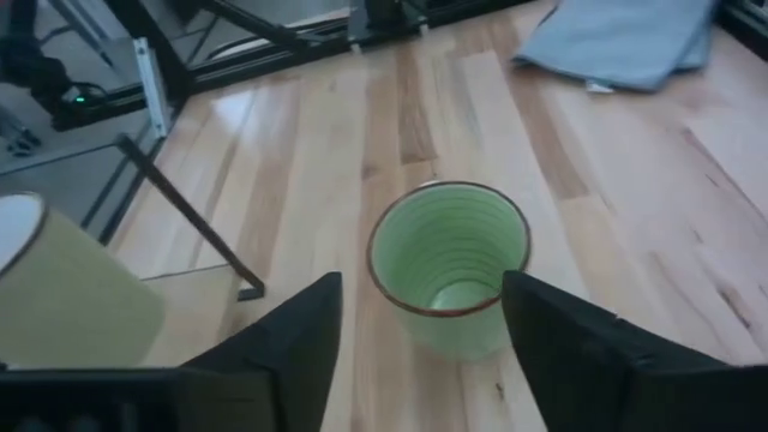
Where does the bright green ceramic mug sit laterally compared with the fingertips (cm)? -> 3.3 centimeters right.
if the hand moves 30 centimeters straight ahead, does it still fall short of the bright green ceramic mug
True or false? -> False.
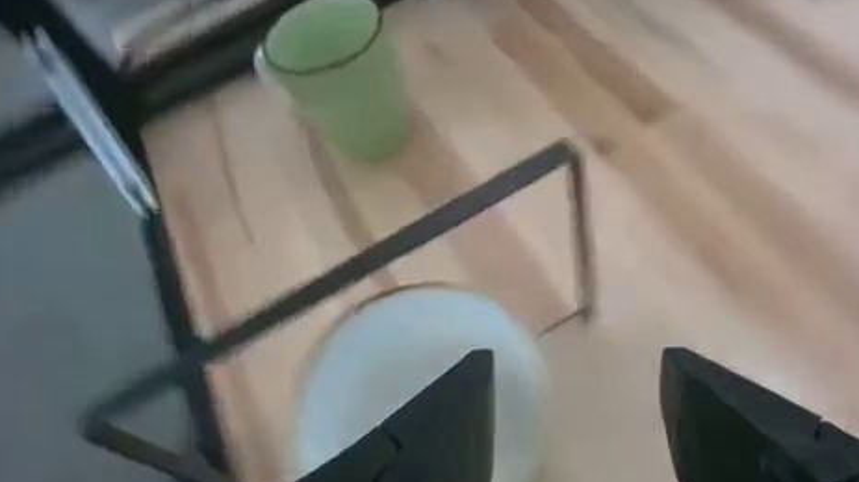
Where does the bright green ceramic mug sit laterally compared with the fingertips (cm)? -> 14.7 centimeters left.
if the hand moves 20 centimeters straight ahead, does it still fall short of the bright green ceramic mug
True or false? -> True.
